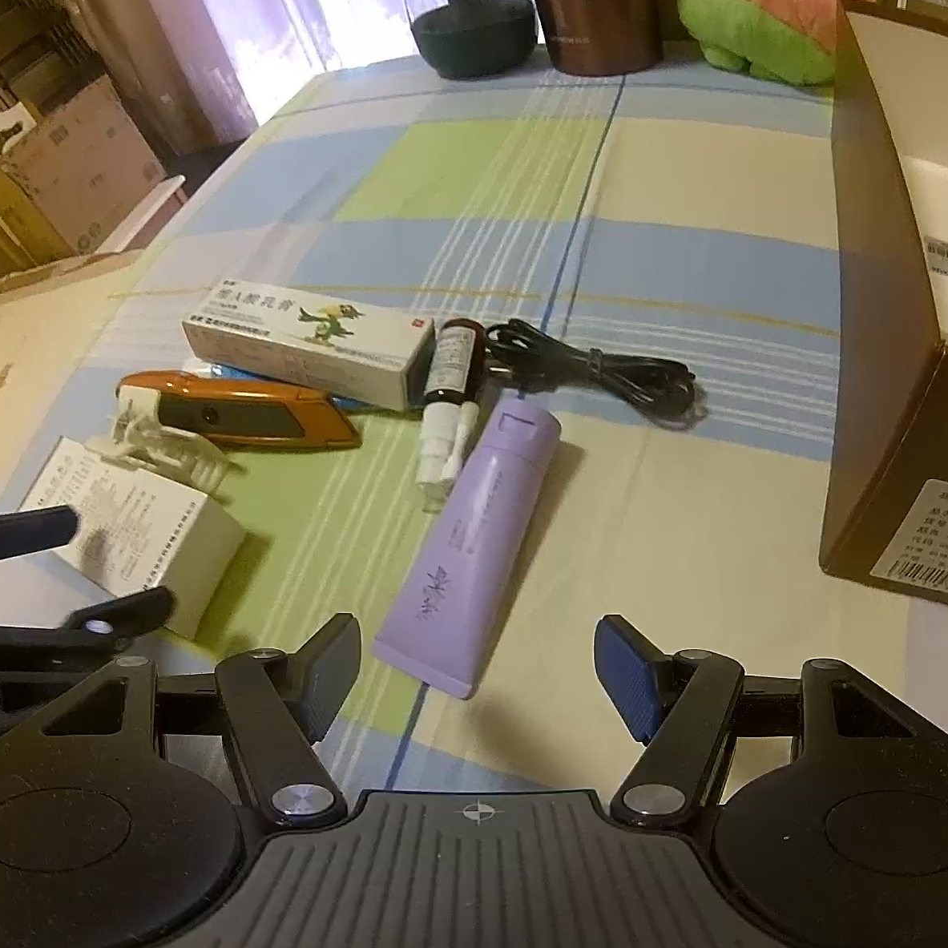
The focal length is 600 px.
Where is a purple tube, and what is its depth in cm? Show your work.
Position in the image: (432, 635)
Endpoints: (417, 676), (552, 415)
Span in pixels = √((552 − 417)² + (676 − 415)²) = 294 px
Real span ≈ 11.0 cm
Depth = focal length × real span ÷ span in pixels = 600 × 11.0 ÷ 294 = 22.4 cm
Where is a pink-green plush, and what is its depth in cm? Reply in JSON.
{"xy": [748, 31], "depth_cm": 34.1}
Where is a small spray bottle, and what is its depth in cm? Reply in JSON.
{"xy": [454, 378], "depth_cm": 25.6}
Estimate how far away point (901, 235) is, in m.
0.13
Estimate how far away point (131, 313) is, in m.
0.40
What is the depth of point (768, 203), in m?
0.30
